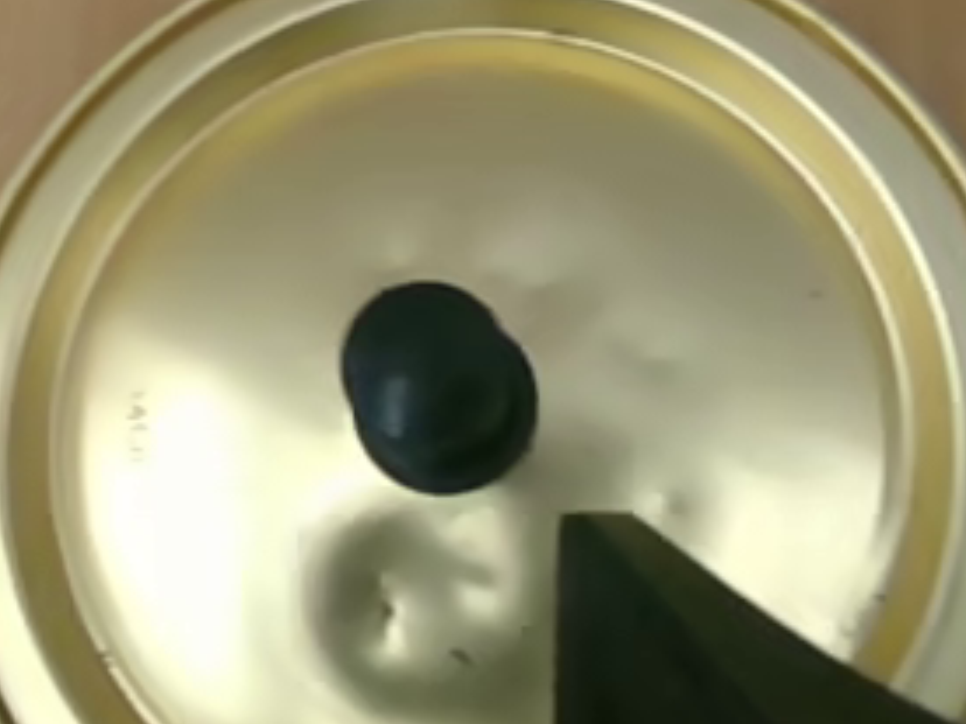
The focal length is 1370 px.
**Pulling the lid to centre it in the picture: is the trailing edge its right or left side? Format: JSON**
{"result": "left"}

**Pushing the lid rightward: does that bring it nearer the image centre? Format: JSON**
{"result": "yes"}

